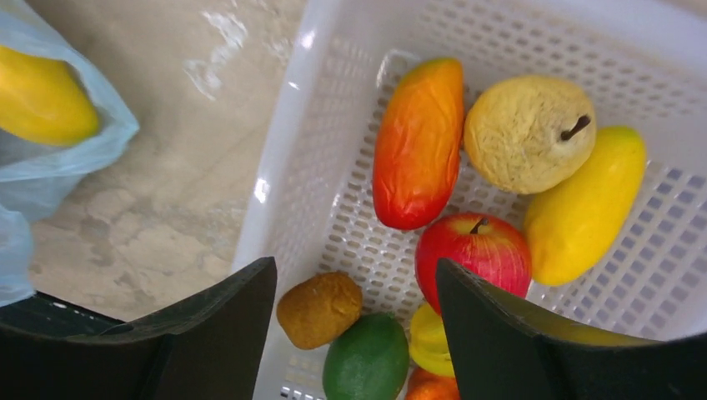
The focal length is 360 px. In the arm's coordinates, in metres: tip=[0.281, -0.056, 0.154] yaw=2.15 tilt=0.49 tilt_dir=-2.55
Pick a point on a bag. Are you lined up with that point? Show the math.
Bag: at (42, 170)
Spot straight below the gripper: (359, 180)
Offset right in the picture ≈ -0.215 m
Offset up in the picture ≈ 0.018 m
Picture right, in the arm's axes = (cos(yaw), sin(yaw)) = (cos(2.15), sin(2.15)) = (-0.547, 0.837)
Picture up, in the arm's axes = (-sin(yaw), cos(yaw)) = (-0.837, -0.547)
Move = offset right × picture right + offset up × picture up = -0.215 × (-0.547, 0.837) + 0.018 × (-0.837, -0.547) = (0.103, -0.190) m
Goal = tip + move = (0.281, -0.056) + (0.103, -0.190) = (0.384, -0.246) m
Length of the move = √(0.103² + (-0.190)²) = 0.216 m
Lined up (within 0.02 m)? 0.216 ≥ 0.02, so no
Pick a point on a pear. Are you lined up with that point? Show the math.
Pear: at (531, 120)
Spot straight below the gripper: (359, 180)
Offset right in the picture ≈ 0.095 m
Offset up in the picture ≈ 0.054 m
Picture right, in the arm's axes = (cos(yaw), sin(yaw)) = (cos(2.15), sin(2.15)) = (-0.547, 0.837)
Picture up, in the arm's axes = (-sin(yaw), cos(yaw)) = (-0.837, -0.547)
Move = offset right × picture right + offset up × picture up = 0.095 × (-0.547, 0.837) + 0.054 × (-0.837, -0.547) = (-0.097, 0.050) m
Goal = tip + move = (0.281, -0.056) + (-0.097, 0.050) = (0.184, -0.006) m
Length of the move = √((-0.097)² + 0.050²) = 0.109 m
Lined up (within 0.02 m)? 0.109 ≥ 0.02, so no
